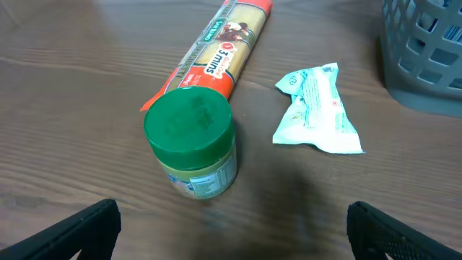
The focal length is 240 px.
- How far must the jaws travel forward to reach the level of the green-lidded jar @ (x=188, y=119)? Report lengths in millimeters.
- That'd be 86 millimeters.
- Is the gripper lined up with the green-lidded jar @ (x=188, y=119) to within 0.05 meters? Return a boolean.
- true
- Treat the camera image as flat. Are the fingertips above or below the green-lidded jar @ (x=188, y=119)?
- The fingertips appear below the green-lidded jar @ (x=188, y=119) in the camera image.
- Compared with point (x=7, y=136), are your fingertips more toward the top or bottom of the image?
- The fingertips are closer to the bottom edge than point (x=7, y=136).
